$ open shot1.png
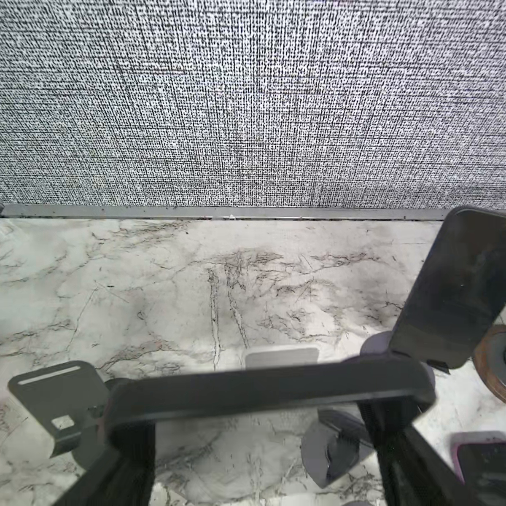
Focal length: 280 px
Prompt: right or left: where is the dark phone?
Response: right

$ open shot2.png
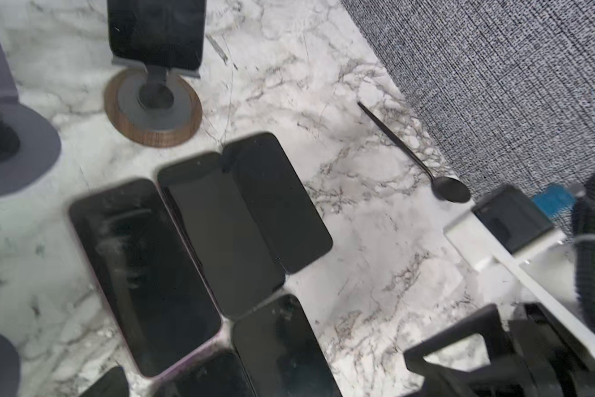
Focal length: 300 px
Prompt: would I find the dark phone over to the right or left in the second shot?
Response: left

